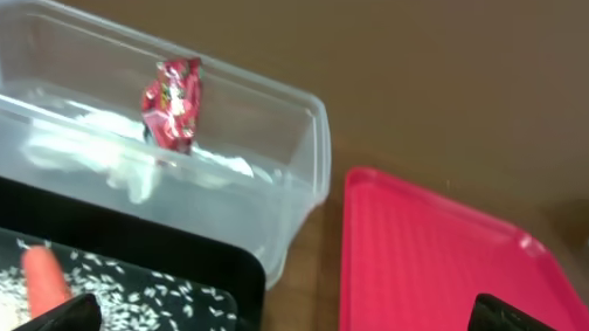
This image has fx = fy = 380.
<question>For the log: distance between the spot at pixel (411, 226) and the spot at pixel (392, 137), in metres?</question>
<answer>They're about 0.184 m apart.</answer>
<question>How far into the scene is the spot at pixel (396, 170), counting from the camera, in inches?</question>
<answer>Approximately 22.6 in.</answer>
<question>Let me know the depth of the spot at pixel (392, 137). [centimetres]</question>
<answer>60.2 cm or so.</answer>
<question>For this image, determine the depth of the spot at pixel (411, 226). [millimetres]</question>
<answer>Roughly 461 mm.</answer>
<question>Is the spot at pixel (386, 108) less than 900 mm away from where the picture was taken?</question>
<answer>yes</answer>
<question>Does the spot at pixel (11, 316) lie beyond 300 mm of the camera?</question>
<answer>no</answer>
